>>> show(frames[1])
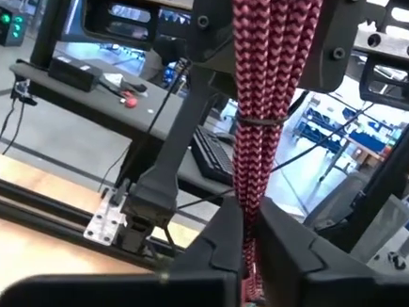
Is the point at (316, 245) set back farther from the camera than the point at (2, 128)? nope
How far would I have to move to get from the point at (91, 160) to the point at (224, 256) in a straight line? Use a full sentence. The distance of the point at (91, 160) from the point at (224, 256) is about 277.5 cm.
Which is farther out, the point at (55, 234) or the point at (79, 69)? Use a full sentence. Measured from the camera, the farther of the point at (55, 234) and the point at (79, 69) is the point at (79, 69).
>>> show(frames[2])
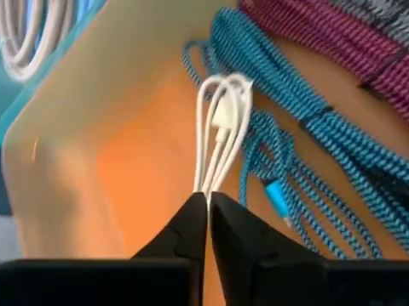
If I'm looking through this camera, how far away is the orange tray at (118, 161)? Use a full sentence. The depth of the orange tray at (118, 161) is 18.7 cm.
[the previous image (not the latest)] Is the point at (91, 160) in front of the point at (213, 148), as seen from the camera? nope
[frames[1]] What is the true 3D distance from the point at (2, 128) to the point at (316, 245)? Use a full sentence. The actual distance between the point at (2, 128) and the point at (316, 245) is close to 302.3 cm.
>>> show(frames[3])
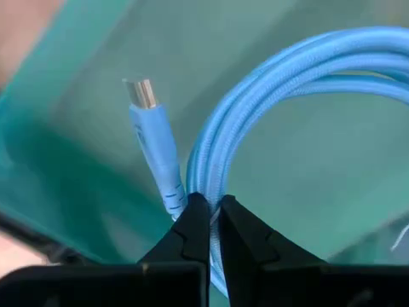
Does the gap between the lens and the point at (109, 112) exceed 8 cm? yep
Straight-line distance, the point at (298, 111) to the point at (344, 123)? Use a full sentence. The straight-line distance between the point at (298, 111) and the point at (344, 123) is 3.1 cm.
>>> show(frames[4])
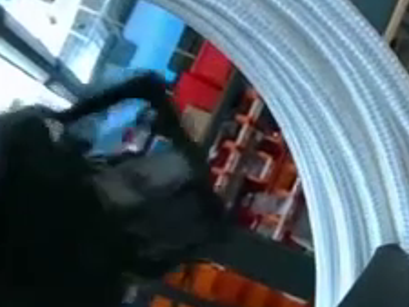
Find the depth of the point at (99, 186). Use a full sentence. The distance between the lens and the point at (99, 186) is 16.3 cm.
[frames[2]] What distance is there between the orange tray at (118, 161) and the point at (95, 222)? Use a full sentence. The 3D distance between the orange tray at (118, 161) and the point at (95, 222) comes to 4.9 cm.
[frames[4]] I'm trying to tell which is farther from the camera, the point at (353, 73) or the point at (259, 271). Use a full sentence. Out of the point at (353, 73) and the point at (259, 271), the one further from the camera is the point at (259, 271).
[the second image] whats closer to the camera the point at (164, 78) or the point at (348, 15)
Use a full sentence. From the camera's viewpoint, the closer of the point at (164, 78) and the point at (348, 15) is the point at (348, 15).
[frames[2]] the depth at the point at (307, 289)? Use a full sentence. The distance from the camera to the point at (307, 289) is 4.1 cm.
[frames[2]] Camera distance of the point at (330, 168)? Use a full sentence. Relative to the camera, the point at (330, 168) sits at a depth of 12.5 cm.
